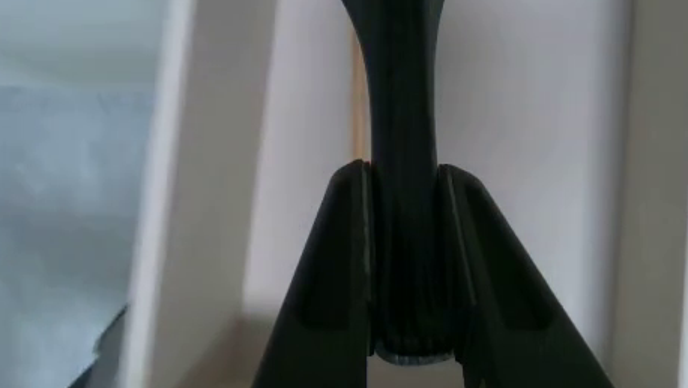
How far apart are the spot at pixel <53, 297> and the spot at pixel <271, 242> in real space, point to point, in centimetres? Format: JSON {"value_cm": 70}
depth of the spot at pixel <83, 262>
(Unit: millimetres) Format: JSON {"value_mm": 906}
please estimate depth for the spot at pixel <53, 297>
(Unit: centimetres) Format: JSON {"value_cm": 94}
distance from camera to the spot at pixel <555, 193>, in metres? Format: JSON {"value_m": 0.38}
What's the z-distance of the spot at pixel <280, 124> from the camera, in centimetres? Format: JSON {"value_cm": 44}
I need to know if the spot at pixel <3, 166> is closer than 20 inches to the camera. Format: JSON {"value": false}
